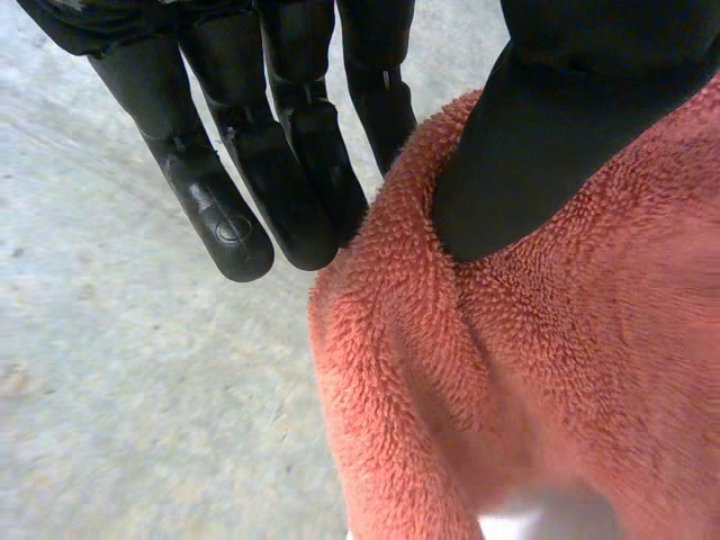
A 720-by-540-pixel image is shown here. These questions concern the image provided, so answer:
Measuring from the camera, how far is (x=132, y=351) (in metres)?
0.502

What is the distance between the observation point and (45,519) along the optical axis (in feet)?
1.467

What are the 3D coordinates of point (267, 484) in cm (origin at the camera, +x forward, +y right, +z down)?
(51.5, -11.0, 24.7)

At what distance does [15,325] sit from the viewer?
0.474 meters

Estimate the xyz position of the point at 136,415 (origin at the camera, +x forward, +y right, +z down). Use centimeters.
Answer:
(49.0, -25.1, 15.9)

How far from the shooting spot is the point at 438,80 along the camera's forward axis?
0.722 m

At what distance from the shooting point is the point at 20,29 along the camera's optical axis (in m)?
0.540

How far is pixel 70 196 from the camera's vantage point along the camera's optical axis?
0.518 m

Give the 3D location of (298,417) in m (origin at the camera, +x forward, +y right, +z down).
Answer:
(0.542, -0.077, 0.177)

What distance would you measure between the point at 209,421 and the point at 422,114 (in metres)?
0.538

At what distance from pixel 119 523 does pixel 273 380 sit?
0.215 metres

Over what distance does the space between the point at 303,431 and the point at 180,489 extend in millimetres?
148

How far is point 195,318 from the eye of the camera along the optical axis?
1.742 ft

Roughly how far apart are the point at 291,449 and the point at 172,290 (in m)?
0.239

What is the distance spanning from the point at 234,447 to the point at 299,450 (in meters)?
0.077

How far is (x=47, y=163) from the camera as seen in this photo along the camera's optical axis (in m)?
0.518

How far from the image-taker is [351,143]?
0.645m

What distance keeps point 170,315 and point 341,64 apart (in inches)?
17.35
